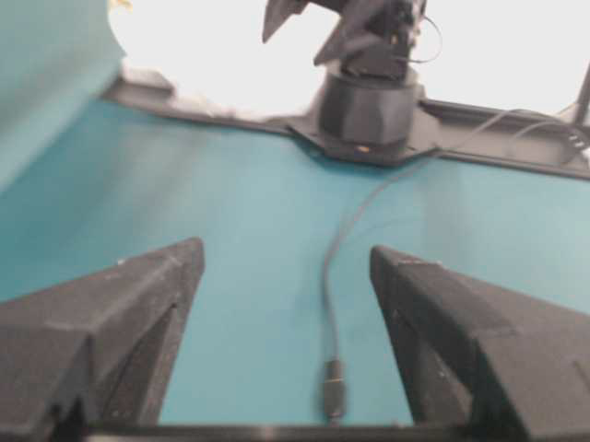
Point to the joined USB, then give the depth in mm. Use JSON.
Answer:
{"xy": [333, 387], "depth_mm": 437}

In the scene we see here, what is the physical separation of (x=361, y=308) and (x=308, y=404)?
113 mm

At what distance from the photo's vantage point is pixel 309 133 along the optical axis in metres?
0.73

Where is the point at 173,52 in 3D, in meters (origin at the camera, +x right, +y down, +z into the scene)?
(-0.165, -0.244, 0.869)

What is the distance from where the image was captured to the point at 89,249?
1.794ft

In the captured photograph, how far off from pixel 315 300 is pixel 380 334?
6.4cm

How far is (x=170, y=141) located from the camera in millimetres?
714

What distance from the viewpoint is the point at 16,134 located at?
0.66 m

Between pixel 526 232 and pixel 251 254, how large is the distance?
0.29m

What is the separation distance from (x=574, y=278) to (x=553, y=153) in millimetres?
249

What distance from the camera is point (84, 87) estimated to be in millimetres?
781

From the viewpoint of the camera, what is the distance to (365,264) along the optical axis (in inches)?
21.82

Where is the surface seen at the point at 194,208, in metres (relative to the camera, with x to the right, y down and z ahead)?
(-0.094, -0.009, 0.609)

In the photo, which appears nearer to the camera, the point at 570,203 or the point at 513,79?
the point at 570,203

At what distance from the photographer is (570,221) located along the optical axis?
634 mm

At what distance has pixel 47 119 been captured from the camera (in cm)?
71.0

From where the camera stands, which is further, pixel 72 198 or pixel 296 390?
pixel 72 198

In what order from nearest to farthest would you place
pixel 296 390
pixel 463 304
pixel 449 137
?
pixel 463 304 < pixel 296 390 < pixel 449 137
